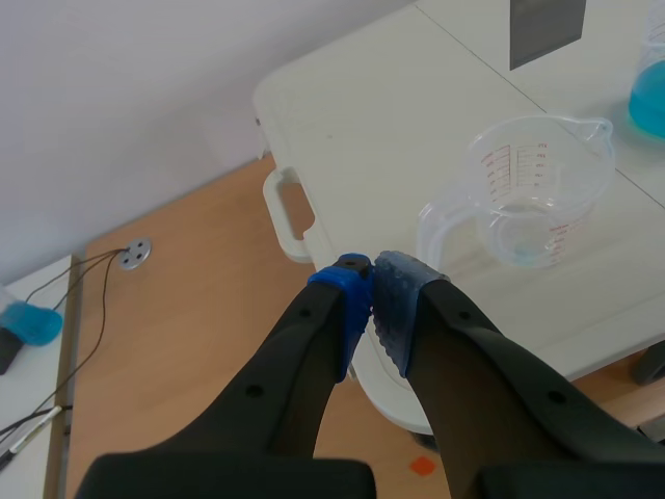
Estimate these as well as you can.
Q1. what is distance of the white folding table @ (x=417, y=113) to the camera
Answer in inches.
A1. 18.1 in

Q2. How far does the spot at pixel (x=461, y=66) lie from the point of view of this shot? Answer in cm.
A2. 48.1 cm

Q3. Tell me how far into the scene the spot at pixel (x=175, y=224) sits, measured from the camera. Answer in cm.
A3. 80.9 cm

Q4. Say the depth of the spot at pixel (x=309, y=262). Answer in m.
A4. 0.407 m

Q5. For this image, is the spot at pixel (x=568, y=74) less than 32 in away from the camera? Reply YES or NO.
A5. YES

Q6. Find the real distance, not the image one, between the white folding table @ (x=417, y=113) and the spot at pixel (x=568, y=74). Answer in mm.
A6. 159 mm

